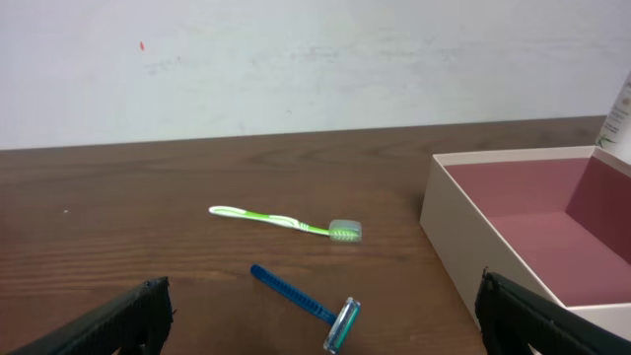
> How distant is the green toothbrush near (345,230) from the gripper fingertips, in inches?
10.4 inches.
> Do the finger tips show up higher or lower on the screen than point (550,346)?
Higher.
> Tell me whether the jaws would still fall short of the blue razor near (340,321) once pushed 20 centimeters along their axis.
No.
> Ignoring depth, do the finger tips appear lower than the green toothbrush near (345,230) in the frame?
Yes.
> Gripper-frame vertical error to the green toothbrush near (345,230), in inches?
Down: 5.4 inches.
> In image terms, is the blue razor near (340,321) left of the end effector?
No.
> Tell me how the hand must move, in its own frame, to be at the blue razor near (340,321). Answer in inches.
Right: 0.8 inches, down: 5.7 inches and forward: 4.3 inches.
